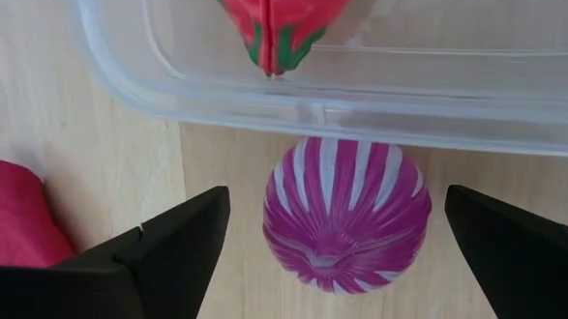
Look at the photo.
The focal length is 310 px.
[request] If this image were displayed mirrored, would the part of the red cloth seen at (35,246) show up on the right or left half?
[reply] right
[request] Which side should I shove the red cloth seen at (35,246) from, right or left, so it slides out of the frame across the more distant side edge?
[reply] left
